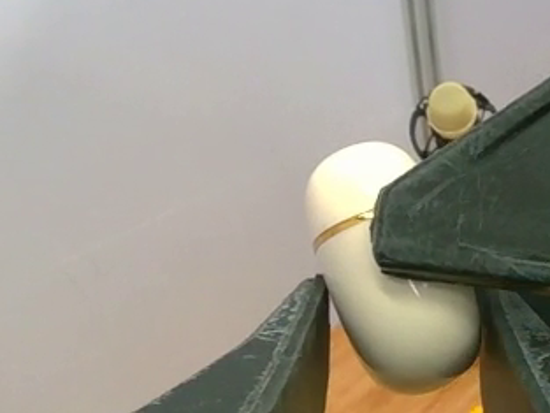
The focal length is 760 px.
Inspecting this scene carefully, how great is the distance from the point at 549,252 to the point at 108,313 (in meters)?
0.67

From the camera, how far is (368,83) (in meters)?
0.93

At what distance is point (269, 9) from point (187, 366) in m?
0.38

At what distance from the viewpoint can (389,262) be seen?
0.364 feet

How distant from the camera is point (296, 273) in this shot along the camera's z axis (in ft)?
2.95

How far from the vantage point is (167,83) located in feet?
2.45

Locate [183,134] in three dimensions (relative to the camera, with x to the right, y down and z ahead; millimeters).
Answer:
(-85, -70, 767)

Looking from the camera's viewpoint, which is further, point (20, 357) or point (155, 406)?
point (20, 357)

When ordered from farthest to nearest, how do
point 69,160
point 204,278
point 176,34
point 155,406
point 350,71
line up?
point 350,71, point 204,278, point 176,34, point 69,160, point 155,406

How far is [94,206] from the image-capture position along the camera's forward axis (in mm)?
718

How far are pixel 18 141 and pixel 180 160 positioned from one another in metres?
0.16

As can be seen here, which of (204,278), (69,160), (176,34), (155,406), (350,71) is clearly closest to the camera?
(155,406)

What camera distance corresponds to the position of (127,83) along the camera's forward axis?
71.9 cm

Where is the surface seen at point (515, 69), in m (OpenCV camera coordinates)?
(0.288, -0.165, 0.879)

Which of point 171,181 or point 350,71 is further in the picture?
point 350,71

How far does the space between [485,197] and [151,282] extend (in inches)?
26.76

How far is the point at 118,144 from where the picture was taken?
2.375 ft

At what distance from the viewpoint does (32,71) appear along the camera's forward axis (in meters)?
0.66

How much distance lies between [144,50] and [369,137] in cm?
32.6

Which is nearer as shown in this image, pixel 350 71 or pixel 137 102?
pixel 137 102

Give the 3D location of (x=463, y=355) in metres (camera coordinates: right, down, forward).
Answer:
(0.030, 0.024, 0.119)

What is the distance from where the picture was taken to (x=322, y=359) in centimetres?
13.3

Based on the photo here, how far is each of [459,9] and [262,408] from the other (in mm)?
892
